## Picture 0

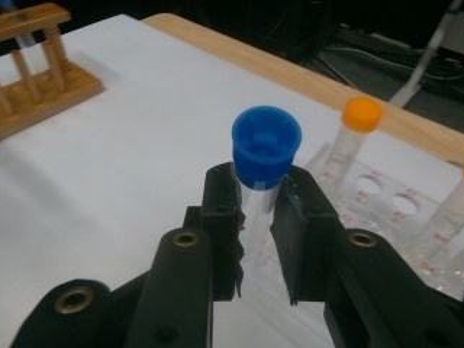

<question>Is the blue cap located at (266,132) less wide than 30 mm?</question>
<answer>Yes.</answer>
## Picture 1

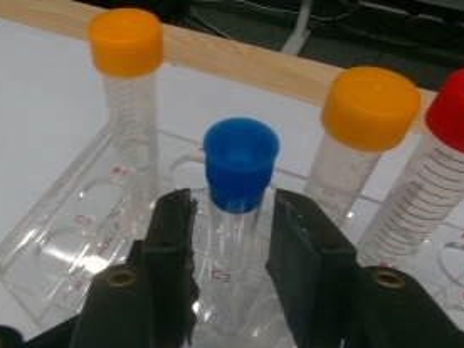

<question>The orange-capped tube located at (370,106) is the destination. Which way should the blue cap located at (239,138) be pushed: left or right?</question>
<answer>right</answer>
